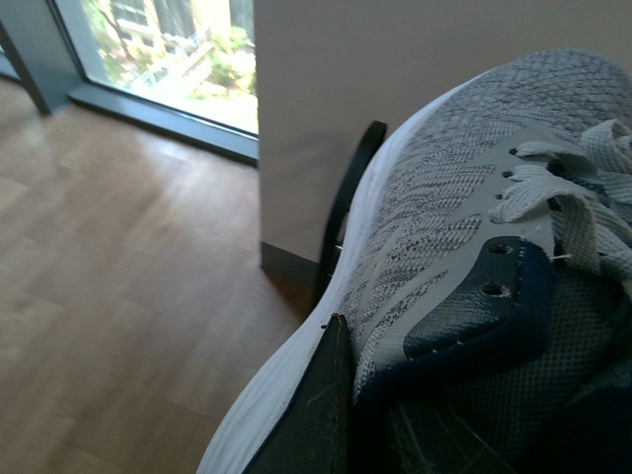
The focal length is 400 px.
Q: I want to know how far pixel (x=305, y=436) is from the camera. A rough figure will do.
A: 0.06 m from the camera.
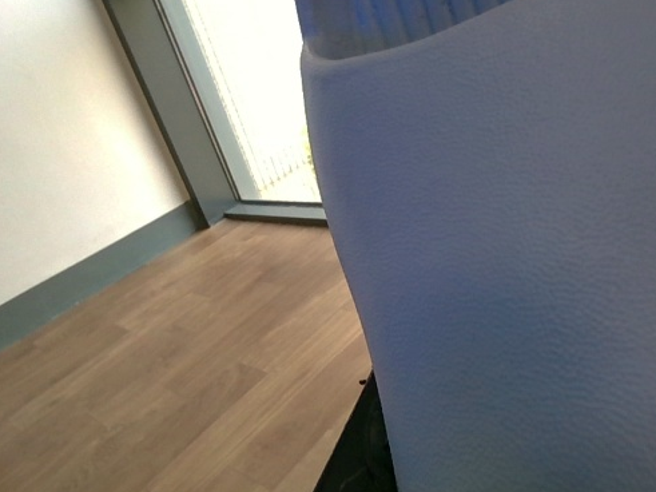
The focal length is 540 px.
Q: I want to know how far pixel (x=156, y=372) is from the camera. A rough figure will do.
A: 1.32 m from the camera.
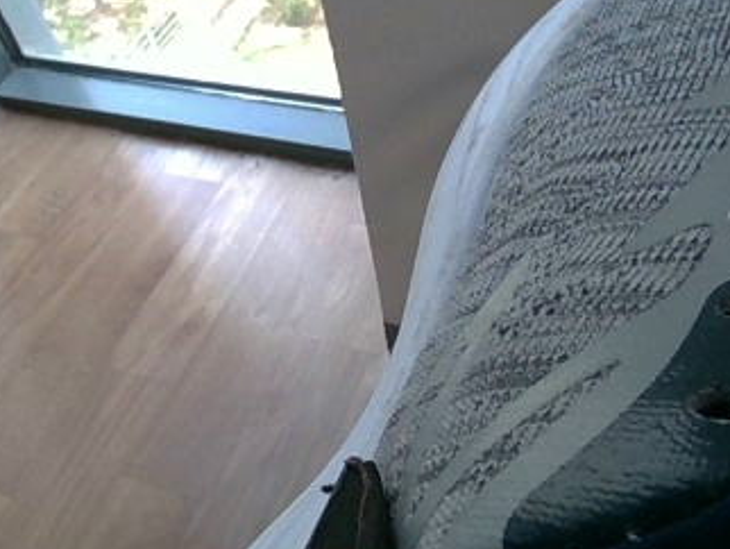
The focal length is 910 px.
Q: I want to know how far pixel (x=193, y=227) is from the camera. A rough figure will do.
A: 1.27 m from the camera.
